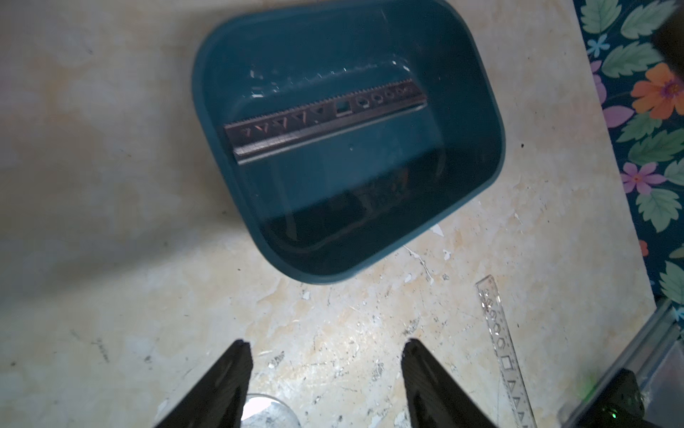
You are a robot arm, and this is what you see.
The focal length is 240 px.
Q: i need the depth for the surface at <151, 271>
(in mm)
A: 171 mm
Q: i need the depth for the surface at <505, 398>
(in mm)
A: 288 mm
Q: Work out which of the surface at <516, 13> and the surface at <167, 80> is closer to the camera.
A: the surface at <167, 80>
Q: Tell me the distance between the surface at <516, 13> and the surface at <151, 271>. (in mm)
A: 571 mm
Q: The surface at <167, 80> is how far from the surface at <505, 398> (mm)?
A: 468 mm
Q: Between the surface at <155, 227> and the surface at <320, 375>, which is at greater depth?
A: the surface at <320, 375>
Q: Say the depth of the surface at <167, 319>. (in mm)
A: 172 mm
